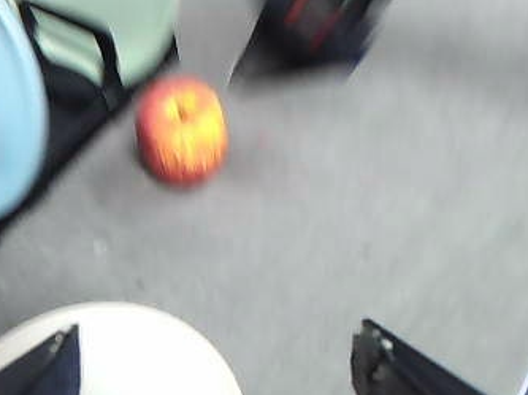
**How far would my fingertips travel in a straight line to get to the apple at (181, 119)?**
41.2cm away.

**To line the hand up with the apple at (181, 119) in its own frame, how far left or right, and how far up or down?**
Go 2.8cm to the left and 5.9cm down.

